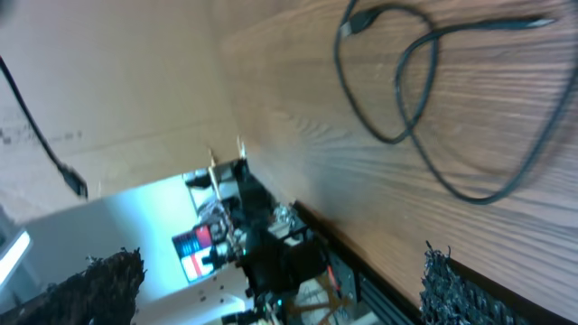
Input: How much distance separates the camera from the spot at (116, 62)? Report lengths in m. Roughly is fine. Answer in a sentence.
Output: Measured from the camera, the spot at (116, 62) is 0.80 meters away.
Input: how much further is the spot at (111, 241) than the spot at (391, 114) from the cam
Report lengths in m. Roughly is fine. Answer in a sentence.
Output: The range offset of the spot at (111, 241) beyond the spot at (391, 114) is 3.38 meters.
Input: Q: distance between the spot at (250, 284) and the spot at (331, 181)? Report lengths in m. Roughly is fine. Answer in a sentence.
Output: A straight line from the spot at (250, 284) to the spot at (331, 181) would be 0.20 meters long.
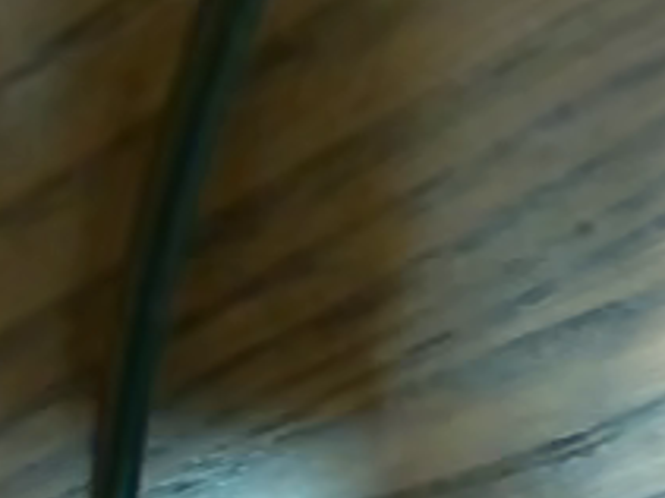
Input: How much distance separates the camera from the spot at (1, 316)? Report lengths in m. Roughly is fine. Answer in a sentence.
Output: Measured from the camera, the spot at (1, 316) is 0.08 meters away.
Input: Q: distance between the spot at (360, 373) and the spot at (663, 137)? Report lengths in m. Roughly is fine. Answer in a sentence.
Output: A straight line from the spot at (360, 373) to the spot at (663, 137) would be 0.03 meters long.
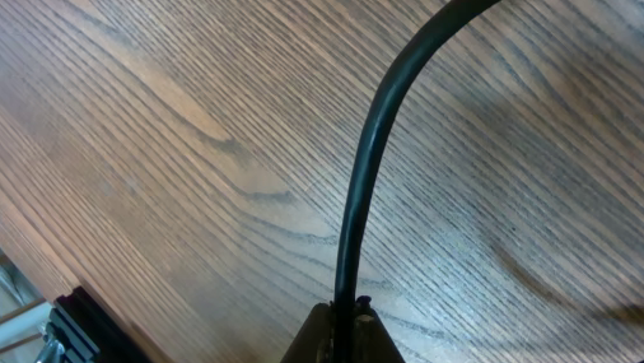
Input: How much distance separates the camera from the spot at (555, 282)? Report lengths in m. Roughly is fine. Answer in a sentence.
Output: Measured from the camera, the spot at (555, 282) is 0.15 meters away.
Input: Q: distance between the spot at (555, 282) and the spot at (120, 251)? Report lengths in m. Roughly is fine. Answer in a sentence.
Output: A straight line from the spot at (555, 282) to the spot at (120, 251) would be 0.26 meters long.
